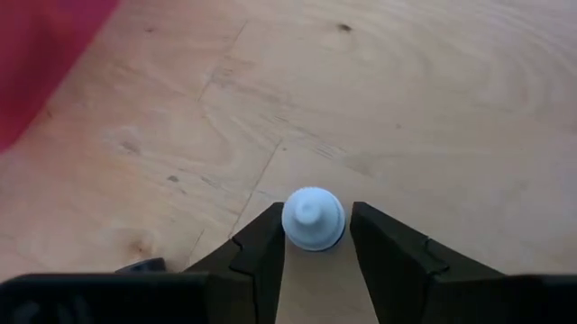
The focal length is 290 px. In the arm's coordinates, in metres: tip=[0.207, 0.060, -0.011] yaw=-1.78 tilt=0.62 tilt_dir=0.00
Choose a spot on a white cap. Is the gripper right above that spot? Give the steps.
White cap: pixel (314, 217)
Spot straight below the gripper: (317, 212)
Gap right in the picture ≈ 0.000 m
Gap up in the picture ≈ -0.003 m
Picture right, in the arm's axes = (cos(yaw), sin(yaw)) = (cos(-1.78), sin(-1.78)) = (-0.208, -0.978)
Picture up, in the arm's axes = (-sin(yaw), cos(yaw)) = (0.978, -0.208)
Move = gap right × picture right + gap up × picture up = 0.000 × (-0.208, -0.978) + (-0.003) × (0.978, -0.208) = (-0.003, 0.001) m
New position = tip + move = (0.207, 0.060) + (-0.003, 0.001) = (0.204, 0.061) m
Distance to move = √((-0.003)² + 0.001²) = 0.003 m
Lined up (within 0.02 m)? 0.003 < 0.02, so yes
